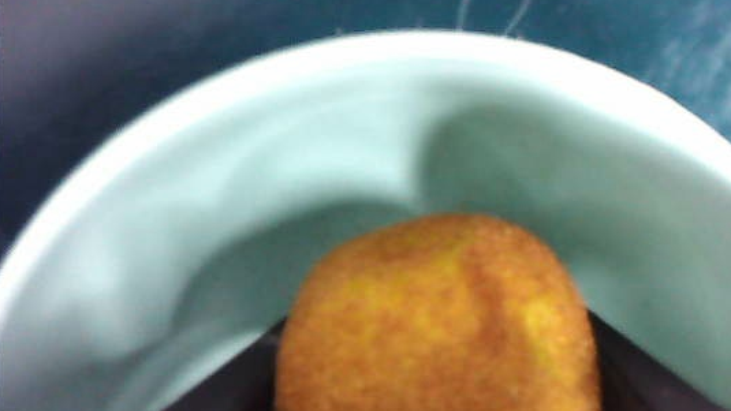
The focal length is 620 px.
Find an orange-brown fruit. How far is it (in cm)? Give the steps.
Pixel: (437, 377)
Edges: (278, 360), (595, 360)
Span in the image = 595 − 278 = 317 px
Real span ≈ 4.8 cm
Depth = focal length × real span / span in the image = 620 × 4.8 / 317 = 9.4 cm
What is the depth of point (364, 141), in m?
0.119
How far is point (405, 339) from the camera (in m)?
0.088
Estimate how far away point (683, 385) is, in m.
0.091
